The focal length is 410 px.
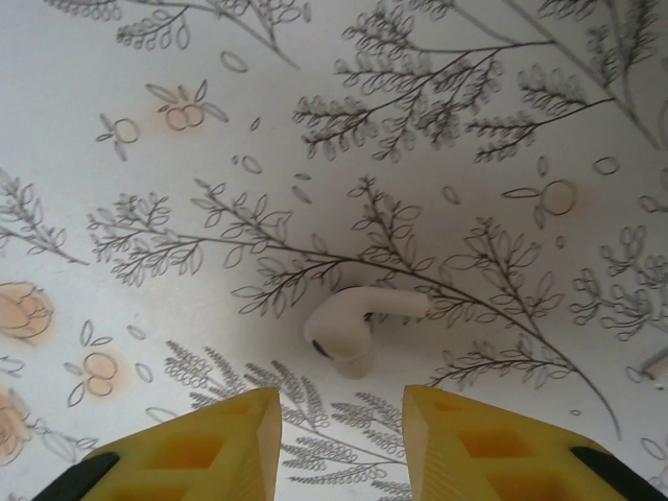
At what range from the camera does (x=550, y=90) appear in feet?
0.319

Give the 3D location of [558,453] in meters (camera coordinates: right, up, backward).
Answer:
(0.034, -0.031, -0.061)

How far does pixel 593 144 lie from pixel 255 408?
0.101 m

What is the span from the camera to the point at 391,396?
0.382 ft

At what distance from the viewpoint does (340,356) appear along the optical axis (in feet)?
0.346

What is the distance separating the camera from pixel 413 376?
0.115 m

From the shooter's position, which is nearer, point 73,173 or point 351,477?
point 73,173

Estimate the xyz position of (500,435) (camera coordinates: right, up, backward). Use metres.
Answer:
(0.029, -0.033, -0.071)

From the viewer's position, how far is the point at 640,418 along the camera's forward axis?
0.395ft

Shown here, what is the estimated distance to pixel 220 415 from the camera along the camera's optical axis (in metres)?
0.076

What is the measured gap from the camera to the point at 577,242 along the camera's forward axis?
10.7 centimetres

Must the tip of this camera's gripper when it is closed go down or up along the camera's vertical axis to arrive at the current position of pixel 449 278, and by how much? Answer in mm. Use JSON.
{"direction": "up", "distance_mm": 28}

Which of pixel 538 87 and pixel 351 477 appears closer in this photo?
pixel 538 87

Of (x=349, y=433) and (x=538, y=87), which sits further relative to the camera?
(x=349, y=433)

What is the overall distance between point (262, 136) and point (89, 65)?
0.043 metres

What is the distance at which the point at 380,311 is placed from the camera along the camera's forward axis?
4.28 inches

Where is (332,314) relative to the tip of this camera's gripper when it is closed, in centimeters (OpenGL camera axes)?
(-0.2, 1.9, -1.1)

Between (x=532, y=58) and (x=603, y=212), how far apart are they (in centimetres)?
4.3

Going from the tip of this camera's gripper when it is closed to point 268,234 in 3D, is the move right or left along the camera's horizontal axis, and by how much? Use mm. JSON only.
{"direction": "left", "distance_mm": 19}

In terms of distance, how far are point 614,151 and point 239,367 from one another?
11.3cm

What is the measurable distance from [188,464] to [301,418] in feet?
0.163

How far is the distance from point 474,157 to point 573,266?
0.041 metres

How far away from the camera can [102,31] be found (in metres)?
0.092

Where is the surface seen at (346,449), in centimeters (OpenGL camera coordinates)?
(0.3, -5.9, -12.0)

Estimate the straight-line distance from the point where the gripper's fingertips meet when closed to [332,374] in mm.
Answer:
21
